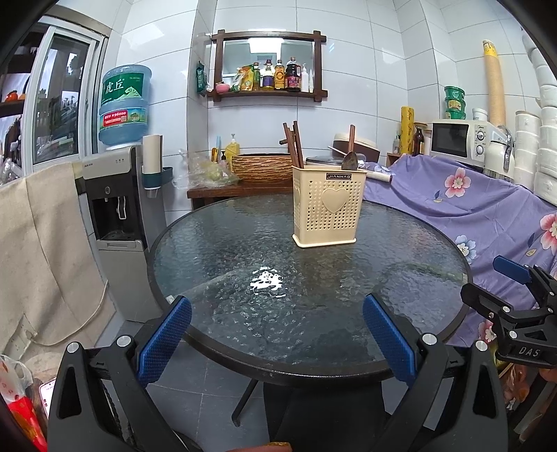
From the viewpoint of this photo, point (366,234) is 50.1 centimeters away.
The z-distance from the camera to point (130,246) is 80.9 centimeters.
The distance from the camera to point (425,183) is 92.7 centimeters.
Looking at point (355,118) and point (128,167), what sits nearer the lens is point (128,167).
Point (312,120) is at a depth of 128.4 centimeters.
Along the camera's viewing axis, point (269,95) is 116.7 centimeters out.
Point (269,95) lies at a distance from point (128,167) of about 96.0 centimeters.
